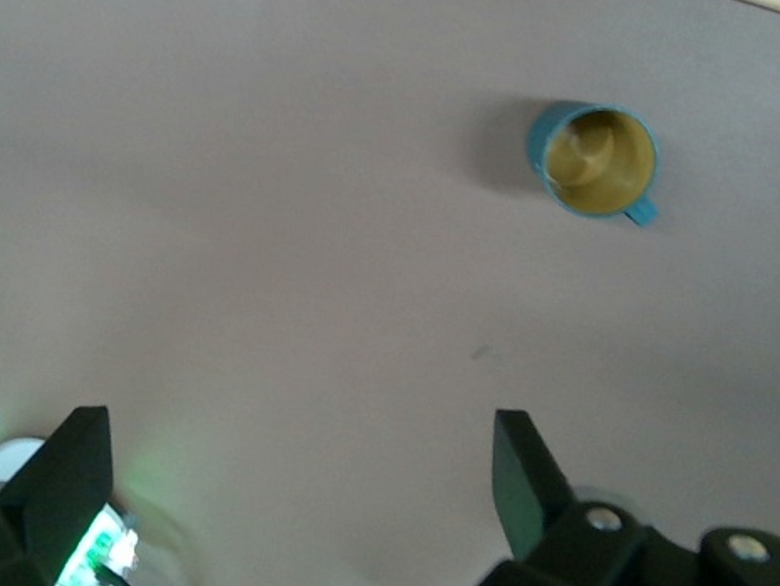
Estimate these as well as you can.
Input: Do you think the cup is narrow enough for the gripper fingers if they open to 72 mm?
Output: no
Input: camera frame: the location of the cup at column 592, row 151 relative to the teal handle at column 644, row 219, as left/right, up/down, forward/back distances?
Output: left 43 mm / up 57 mm / forward 4 mm
